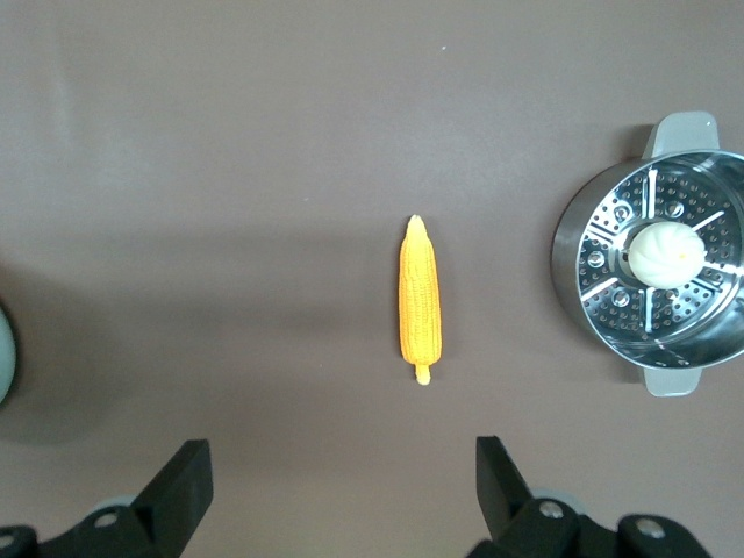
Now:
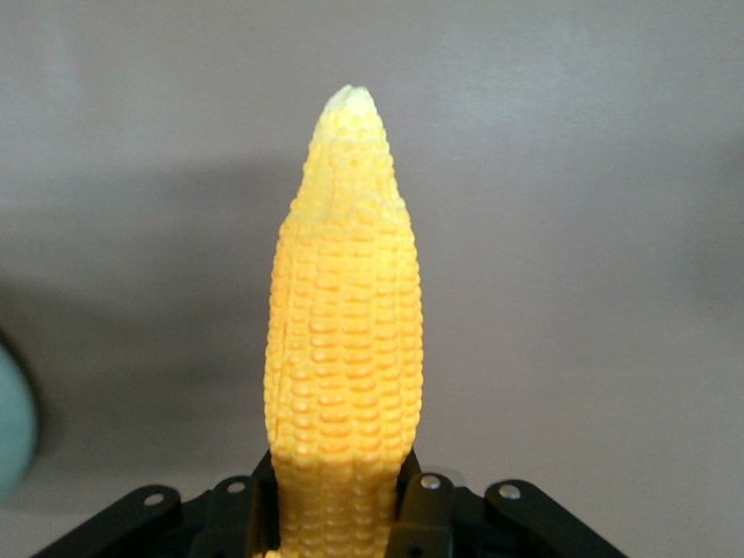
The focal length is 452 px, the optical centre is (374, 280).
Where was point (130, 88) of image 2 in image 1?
[101, 144]
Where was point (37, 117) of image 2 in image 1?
[42, 158]
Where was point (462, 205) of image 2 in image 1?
[307, 230]
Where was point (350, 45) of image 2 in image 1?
[237, 126]
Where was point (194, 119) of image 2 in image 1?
[139, 165]
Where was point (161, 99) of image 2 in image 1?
[119, 152]
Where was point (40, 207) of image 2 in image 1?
[36, 214]
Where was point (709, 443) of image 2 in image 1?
[496, 420]
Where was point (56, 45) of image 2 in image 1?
[59, 117]
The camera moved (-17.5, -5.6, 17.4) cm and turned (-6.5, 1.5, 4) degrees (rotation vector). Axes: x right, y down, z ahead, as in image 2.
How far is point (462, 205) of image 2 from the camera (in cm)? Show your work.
Same point in image 1: (307, 230)
Lens distortion: small
Without the rotation = (307, 230) rotated by (6.5, -1.5, -4) degrees = (288, 182)
Shift in x = 288 - 462 = -174 px
Pixels from centre = 288 - 374 = -86 px
Depth = (focal length * move right - pixels from centre * move ahead) / shift = (452 * (-17.5) - (-86) * 17.4) / (-174) = (-7910 - (-1496.4)) / (-174) = -6413.6 / (-174) = 36.9 cm
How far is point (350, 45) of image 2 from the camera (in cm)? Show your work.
Same point in image 1: (237, 126)
Lens distortion: small
Without the rotation = (237, 126) rotated by (6.5, -1.5, -4) degrees = (204, 76)
Shift in x = 204 - 350 = -146 px
Pixels from centre = 204 - 374 = -170 px
Depth = (focal length * move right - pixels from centre * move ahead) / shift = (452 * (-17.5) - (-170) * 17.4) / (-146) = (-7910 - (-2958)) / (-146) = -4952 / (-146) = 33.9 cm
